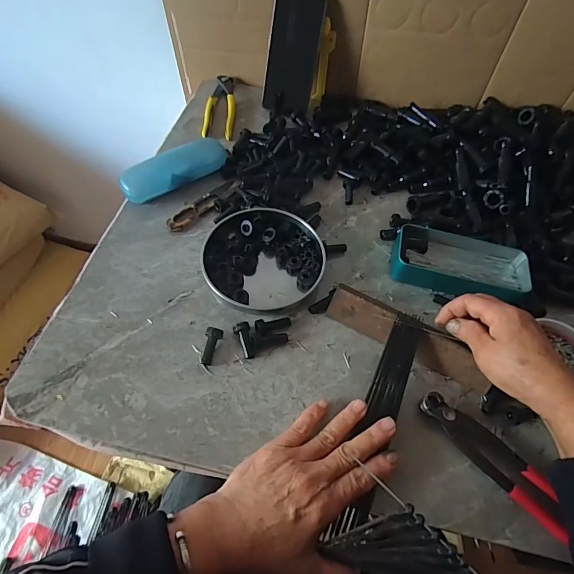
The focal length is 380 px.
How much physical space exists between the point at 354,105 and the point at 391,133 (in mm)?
113

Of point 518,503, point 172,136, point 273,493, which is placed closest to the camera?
point 273,493

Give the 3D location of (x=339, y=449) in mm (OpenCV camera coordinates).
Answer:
(45, 141, 331)

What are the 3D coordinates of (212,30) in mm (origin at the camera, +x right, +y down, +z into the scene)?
(-125, -433, 628)

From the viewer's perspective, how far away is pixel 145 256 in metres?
0.45

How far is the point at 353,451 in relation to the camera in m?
0.33

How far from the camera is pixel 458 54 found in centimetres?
57.5

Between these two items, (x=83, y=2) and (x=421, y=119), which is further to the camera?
(x=83, y=2)

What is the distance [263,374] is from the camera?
387 mm

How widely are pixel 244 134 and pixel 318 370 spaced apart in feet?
1.28

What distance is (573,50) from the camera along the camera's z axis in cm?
53.6

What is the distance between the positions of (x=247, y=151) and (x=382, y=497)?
0.47 metres

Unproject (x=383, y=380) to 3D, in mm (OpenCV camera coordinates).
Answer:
(95, 92, 375)

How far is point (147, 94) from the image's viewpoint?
0.81 metres

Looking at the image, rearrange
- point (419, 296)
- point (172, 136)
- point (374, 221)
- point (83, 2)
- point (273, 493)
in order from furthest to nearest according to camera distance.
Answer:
point (83, 2) > point (172, 136) > point (374, 221) > point (419, 296) > point (273, 493)

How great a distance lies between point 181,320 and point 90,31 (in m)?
0.68

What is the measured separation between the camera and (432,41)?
1.861ft

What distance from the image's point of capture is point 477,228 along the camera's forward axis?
0.50 m

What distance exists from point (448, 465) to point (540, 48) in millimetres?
585

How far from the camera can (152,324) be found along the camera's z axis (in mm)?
407

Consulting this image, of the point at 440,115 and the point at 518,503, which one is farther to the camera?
the point at 440,115

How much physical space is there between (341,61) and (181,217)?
0.39 metres

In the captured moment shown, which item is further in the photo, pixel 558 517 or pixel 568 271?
pixel 568 271
